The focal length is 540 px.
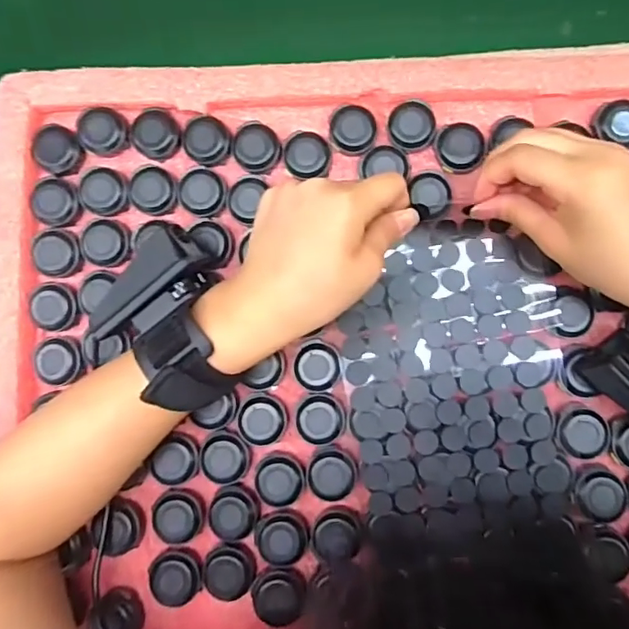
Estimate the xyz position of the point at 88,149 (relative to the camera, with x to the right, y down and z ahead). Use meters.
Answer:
(-0.138, -0.103, 0.342)

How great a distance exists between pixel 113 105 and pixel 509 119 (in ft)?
0.790

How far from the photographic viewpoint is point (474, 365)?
307 millimetres

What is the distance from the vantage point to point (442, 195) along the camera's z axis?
308 millimetres

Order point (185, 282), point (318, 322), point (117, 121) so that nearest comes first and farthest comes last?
point (318, 322) → point (185, 282) → point (117, 121)

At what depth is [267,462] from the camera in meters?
0.331

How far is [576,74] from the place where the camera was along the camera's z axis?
29.0 centimetres

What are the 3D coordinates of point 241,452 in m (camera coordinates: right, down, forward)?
(-0.042, 0.080, 0.335)

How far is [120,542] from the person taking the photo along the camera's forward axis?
0.344m

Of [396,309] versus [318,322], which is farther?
[396,309]

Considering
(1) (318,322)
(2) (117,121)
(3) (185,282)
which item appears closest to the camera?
(1) (318,322)

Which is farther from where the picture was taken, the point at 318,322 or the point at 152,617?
the point at 152,617

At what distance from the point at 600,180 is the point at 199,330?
0.199 meters

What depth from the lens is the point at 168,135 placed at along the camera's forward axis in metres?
0.331

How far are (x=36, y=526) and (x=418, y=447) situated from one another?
201 millimetres

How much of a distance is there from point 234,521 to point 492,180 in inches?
9.44

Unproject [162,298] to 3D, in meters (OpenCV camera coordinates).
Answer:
(-0.079, -0.010, 0.295)

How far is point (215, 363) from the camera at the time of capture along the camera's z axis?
272 millimetres

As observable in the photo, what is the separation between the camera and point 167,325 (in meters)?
0.271

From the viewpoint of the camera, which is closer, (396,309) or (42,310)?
(396,309)

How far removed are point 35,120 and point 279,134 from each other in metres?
0.151

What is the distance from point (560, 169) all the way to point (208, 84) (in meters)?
0.210

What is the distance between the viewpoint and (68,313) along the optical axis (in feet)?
1.138
